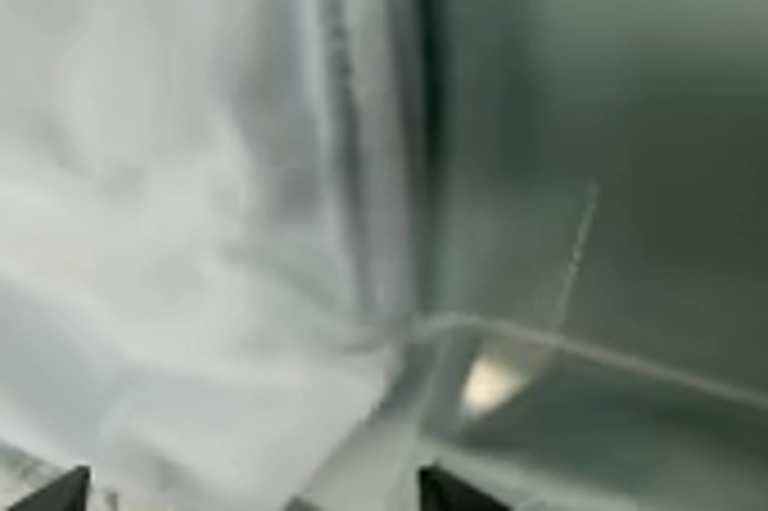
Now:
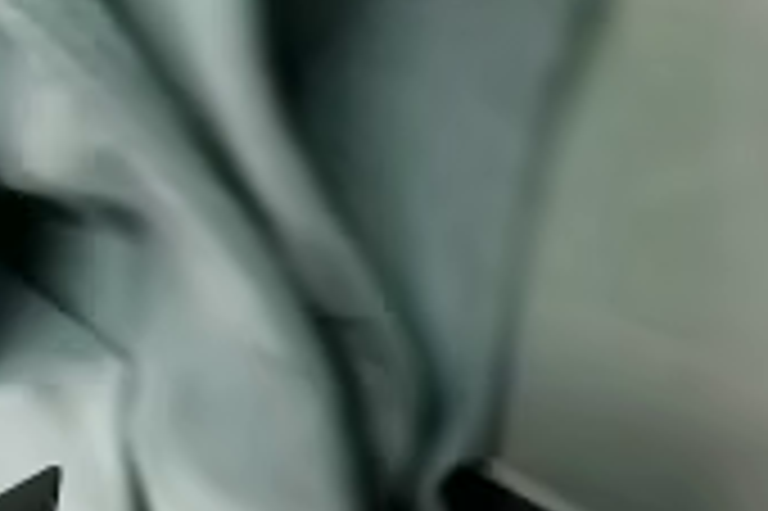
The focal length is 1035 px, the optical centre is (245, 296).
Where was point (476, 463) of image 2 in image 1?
moved
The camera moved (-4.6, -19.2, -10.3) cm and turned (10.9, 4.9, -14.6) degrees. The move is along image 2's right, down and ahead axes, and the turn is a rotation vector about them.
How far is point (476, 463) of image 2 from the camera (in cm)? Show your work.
Same point in image 1: it moved, so can't triangulate
Depth ≈ 17.1 cm
